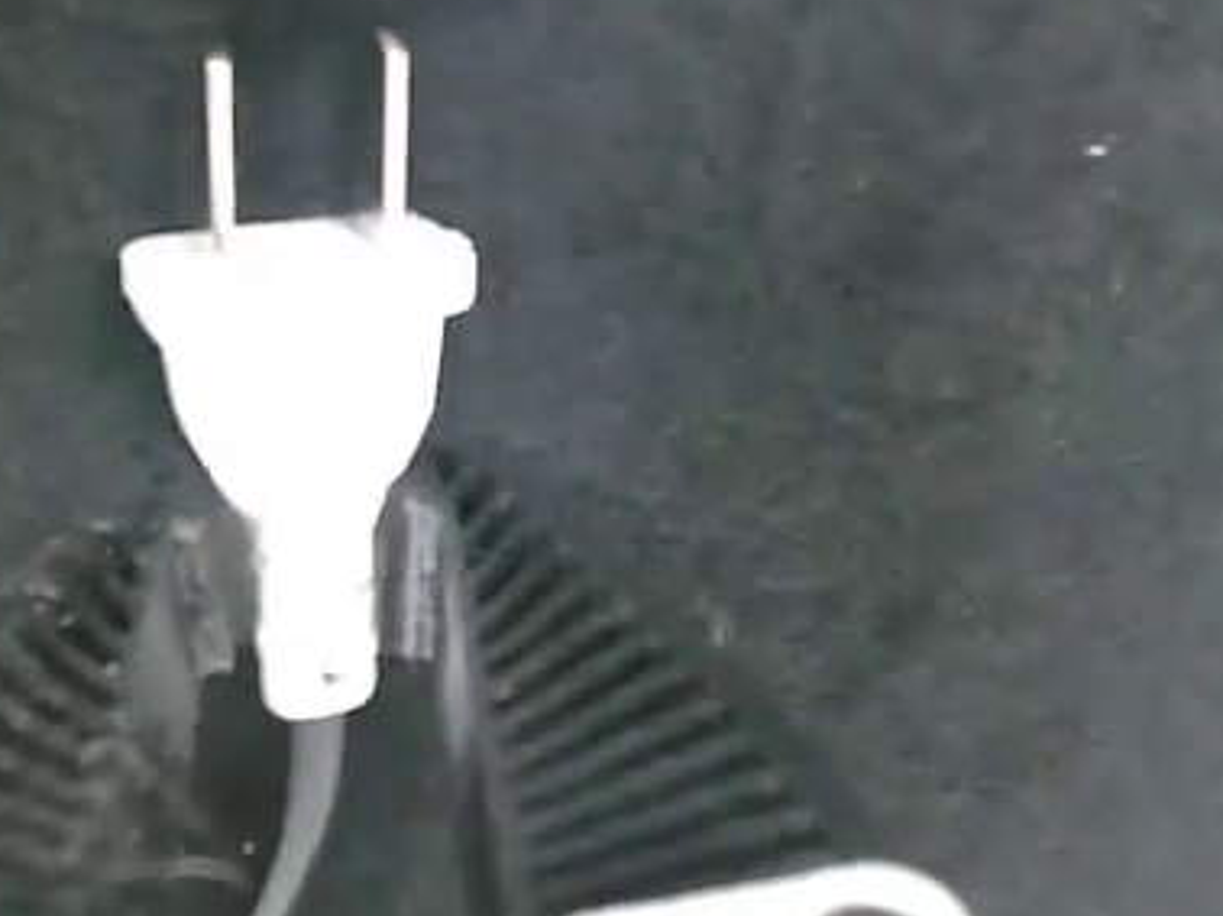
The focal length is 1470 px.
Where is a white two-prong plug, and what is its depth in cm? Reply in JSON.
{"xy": [296, 328], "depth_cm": 10.7}
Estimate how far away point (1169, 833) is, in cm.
14.8
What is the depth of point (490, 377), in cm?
12.1
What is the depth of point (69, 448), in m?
0.119
